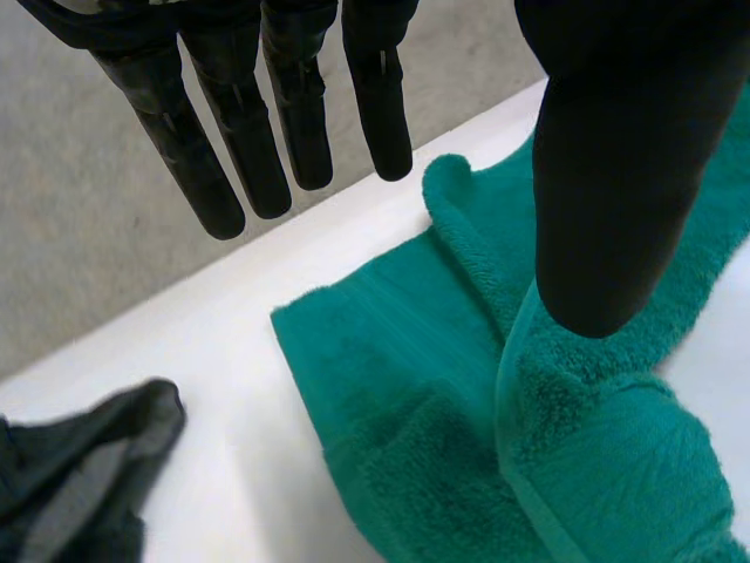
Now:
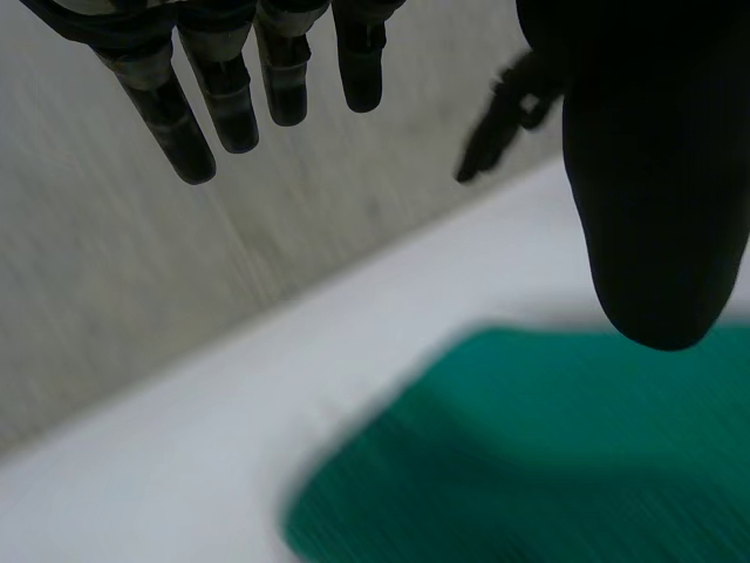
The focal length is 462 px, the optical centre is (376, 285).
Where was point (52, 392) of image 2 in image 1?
[106, 283]
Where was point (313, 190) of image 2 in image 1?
[334, 96]
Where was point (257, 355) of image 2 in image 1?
[298, 243]
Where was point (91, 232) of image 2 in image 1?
[133, 132]
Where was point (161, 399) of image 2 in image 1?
[212, 284]
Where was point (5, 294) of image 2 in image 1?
[59, 190]
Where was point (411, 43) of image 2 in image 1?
out of view
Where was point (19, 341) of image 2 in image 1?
[75, 235]
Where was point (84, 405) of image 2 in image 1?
[136, 296]
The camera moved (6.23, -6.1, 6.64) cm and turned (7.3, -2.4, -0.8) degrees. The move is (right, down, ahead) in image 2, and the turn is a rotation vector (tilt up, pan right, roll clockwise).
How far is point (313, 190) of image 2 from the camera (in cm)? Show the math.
Match in image 1: (334, 96)
Lens distortion: small
With the camera's turn undone = (334, 96) rotated by (-7.3, 2.4, 0.8) degrees = (357, 162)
Shift in x = 357 - 313 = 44 px
Pixels from centre = 357 - 376 = -19 px
Depth = (focal length * move right - pixels from centre * move ahead) / shift = (462 * 6.23 - (-19) * 6.64) / 44 = (2878.26 - (-126.16)) / 44 = 3004.42 / 44 = 68.3 cm
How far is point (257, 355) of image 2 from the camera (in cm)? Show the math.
Match in image 1: (298, 243)
Lens distortion: small
With the camera's turn undone = (298, 243) rotated by (-7.3, 2.4, 0.8) degrees = (318, 301)
Shift in x = 318 - 257 = 61 px
Pixels from centre = 318 - 376 = -58 px
Depth = (focal length * move right - pixels from centre * move ahead) / shift = (462 * 6.23 - (-58) * 6.64) / 61 = (2878.26 - (-385.12)) / 61 = 3263.38 / 61 = 53.5 cm
